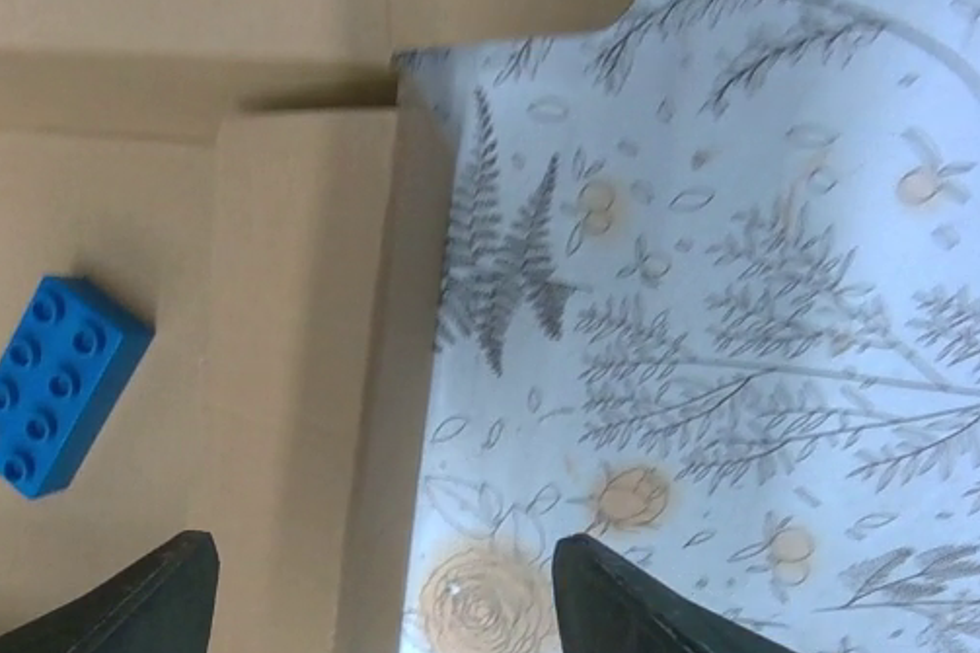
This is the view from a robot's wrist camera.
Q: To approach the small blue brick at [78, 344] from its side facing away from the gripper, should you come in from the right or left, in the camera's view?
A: left
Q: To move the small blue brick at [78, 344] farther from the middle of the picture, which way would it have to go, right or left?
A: left
